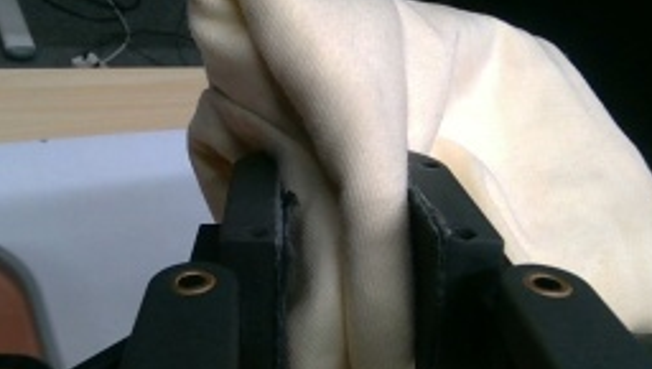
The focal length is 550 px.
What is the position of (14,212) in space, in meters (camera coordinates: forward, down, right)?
(0.329, 0.017, -0.193)

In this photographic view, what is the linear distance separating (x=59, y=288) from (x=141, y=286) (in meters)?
0.047

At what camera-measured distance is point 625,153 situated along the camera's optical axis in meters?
0.178

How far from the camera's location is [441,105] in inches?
5.23

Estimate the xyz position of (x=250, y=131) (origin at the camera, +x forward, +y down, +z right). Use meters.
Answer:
(0.101, -0.010, -0.014)

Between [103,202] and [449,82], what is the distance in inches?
11.43

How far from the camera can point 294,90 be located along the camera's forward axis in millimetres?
90

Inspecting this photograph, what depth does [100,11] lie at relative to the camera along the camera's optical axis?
60.98 inches

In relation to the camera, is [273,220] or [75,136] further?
[75,136]

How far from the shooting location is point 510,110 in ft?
0.532

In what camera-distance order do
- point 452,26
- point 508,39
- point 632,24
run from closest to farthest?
point 452,26 < point 508,39 < point 632,24

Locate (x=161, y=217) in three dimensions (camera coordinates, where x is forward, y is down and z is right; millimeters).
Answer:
(377, 23, -114)

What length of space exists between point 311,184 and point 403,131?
0.018 meters

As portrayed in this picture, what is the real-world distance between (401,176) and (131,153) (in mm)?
347

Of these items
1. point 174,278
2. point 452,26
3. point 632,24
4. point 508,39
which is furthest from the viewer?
point 632,24

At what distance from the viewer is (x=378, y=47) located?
95 mm

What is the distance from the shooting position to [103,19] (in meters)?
1.535

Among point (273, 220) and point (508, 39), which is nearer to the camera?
point (273, 220)

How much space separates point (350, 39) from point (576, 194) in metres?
0.101

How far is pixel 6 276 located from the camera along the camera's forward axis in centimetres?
22.2

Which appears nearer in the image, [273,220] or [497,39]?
[273,220]

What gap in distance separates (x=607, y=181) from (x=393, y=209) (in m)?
0.110

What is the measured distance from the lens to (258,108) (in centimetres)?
9.7
